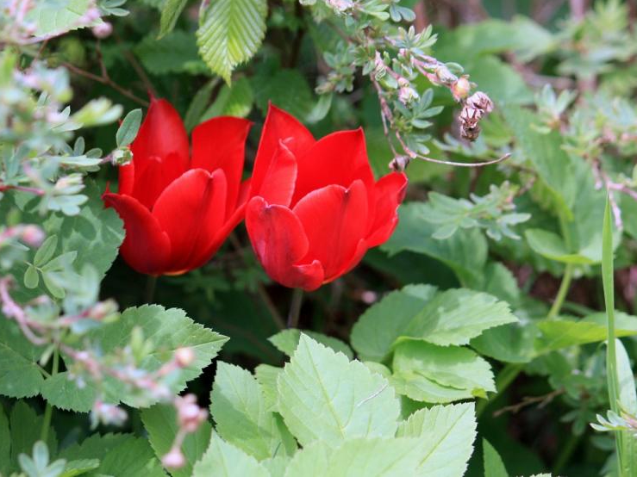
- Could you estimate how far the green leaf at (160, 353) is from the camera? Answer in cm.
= 53.4
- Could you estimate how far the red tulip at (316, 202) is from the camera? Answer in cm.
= 54.2
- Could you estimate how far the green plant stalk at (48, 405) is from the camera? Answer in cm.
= 53.8
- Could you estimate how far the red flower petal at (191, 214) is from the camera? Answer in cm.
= 56.1
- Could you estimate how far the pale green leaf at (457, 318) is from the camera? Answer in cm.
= 59.8
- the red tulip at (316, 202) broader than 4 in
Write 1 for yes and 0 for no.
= 0
